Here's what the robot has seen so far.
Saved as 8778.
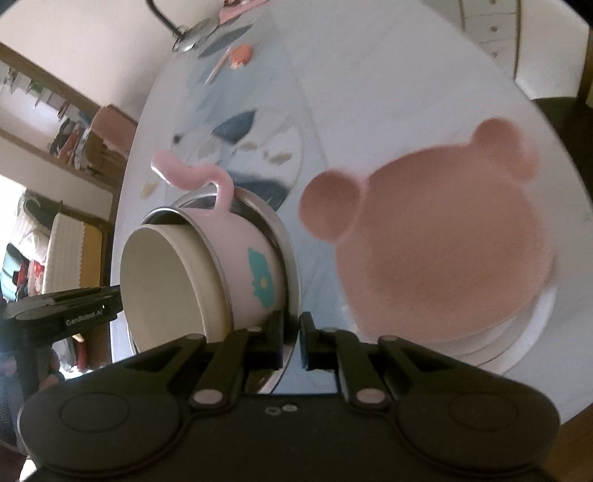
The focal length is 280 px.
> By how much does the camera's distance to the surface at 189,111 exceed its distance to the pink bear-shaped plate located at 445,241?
31.6 cm
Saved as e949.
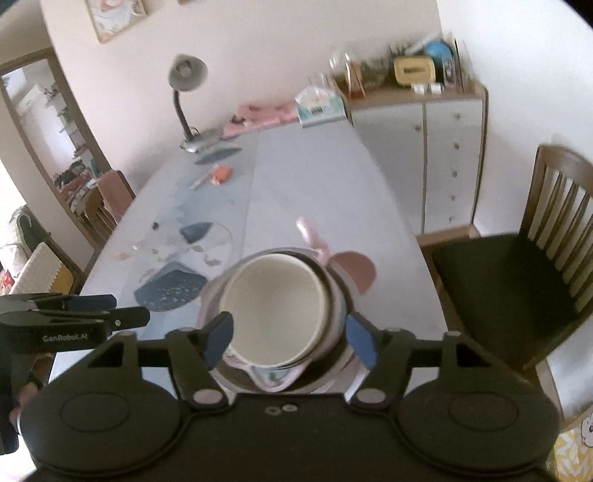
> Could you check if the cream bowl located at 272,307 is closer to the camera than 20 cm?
No
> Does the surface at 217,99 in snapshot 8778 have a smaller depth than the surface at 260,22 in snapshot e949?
Yes
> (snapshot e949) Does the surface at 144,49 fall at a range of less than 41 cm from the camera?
No
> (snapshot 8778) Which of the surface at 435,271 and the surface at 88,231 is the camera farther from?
The surface at 88,231
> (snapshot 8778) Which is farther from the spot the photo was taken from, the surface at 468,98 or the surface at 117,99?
The surface at 117,99
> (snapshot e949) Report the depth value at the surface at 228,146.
93.5 cm
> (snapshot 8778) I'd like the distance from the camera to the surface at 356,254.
23.1 cm
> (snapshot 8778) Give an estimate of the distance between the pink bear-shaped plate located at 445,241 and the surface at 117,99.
147.4 cm
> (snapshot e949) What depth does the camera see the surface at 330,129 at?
81.8 cm
